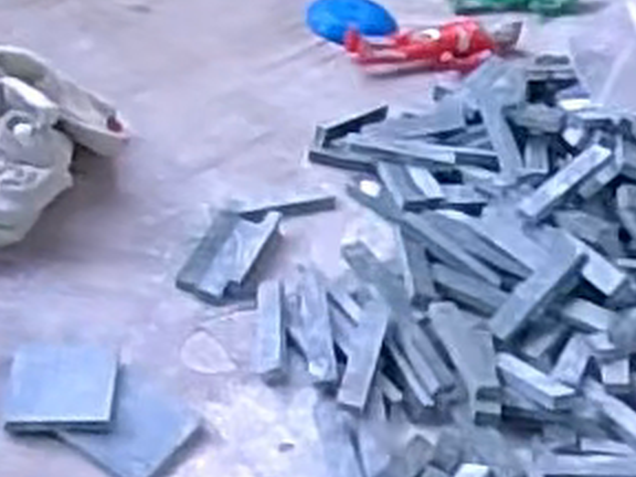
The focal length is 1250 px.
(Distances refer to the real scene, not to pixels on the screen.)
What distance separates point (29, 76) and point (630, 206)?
32.9 cm

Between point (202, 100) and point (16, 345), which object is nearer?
point (16, 345)

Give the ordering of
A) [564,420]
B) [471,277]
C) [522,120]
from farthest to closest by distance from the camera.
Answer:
[522,120] > [471,277] > [564,420]

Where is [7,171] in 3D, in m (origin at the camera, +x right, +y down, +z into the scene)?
(-0.158, -0.034, 0.633)

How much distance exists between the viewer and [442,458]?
60.0cm

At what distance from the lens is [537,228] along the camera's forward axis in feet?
2.227

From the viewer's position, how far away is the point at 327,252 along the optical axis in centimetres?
68.9

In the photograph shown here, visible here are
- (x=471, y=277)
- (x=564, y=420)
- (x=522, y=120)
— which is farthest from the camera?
(x=522, y=120)

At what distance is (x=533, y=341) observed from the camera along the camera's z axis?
660 mm

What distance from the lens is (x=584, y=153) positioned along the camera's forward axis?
70.2 cm

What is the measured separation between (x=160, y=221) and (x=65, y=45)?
6.98 inches

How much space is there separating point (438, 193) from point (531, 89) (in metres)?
0.100

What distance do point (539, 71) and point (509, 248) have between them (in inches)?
5.72

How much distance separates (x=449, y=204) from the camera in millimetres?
723

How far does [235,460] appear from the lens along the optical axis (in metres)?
0.585

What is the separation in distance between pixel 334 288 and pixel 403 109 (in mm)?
180

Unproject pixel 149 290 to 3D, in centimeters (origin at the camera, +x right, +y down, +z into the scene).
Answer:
(-8.8, 2.7, 65.4)

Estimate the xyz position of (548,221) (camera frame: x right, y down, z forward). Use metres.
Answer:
(0.125, -0.009, 0.679)

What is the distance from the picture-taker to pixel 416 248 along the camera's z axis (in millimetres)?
694

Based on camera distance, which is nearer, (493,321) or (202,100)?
(493,321)

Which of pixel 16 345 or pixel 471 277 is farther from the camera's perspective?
pixel 471 277

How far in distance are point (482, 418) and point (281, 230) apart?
16.4cm

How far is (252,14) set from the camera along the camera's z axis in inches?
34.08
